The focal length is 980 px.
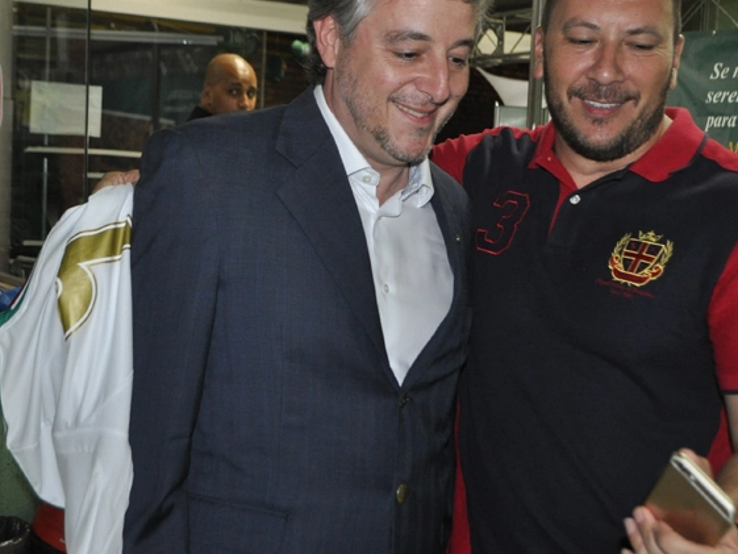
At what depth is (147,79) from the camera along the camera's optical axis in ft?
28.9

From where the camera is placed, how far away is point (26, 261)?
12.1 ft

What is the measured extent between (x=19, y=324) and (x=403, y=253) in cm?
61

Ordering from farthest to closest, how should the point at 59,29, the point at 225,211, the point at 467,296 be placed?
1. the point at 59,29
2. the point at 467,296
3. the point at 225,211

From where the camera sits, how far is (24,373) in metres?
1.51

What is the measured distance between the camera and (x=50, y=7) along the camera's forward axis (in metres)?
3.85

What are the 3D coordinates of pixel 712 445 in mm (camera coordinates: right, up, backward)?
(514, -252, -1491)

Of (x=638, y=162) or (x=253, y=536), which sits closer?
(x=253, y=536)

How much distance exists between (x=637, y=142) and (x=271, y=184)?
2.02ft

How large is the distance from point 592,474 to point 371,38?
2.37 ft

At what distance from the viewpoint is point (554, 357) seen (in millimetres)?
1507

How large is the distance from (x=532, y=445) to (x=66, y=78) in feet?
9.86

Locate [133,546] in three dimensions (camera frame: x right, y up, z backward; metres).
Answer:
(-0.30, -0.35, -1.25)

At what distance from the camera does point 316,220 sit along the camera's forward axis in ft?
4.39

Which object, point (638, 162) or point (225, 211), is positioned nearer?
point (225, 211)

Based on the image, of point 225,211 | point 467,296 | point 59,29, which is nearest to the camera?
point 225,211

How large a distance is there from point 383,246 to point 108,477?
0.52 metres

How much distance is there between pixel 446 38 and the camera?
1420 mm

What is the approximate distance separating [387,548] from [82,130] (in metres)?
2.98

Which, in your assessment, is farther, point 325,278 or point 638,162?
point 638,162

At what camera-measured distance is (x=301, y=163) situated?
4.48 feet

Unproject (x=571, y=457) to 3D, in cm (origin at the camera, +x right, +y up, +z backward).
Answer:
(30, -27, -149)

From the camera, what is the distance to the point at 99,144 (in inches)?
305
